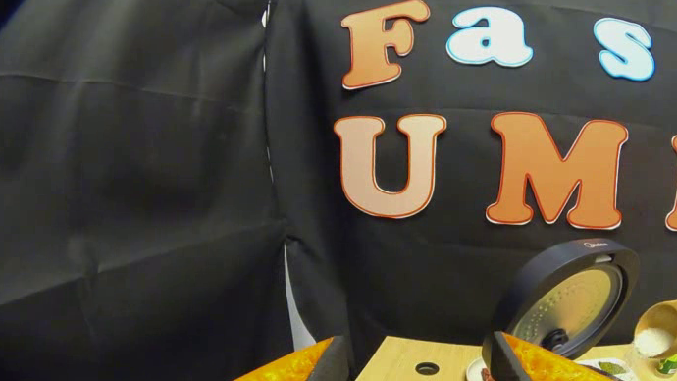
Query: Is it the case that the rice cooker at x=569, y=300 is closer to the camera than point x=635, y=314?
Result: Yep.
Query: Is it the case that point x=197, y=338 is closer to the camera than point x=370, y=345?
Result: Yep.
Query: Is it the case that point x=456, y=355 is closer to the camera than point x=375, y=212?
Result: Yep.
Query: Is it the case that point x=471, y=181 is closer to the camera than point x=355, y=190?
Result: Yep.
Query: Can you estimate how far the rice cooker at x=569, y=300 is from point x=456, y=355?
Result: ~0.488 m.
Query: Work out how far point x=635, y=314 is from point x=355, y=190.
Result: ~0.922 m.
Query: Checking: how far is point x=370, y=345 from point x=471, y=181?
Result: ~0.738 m.
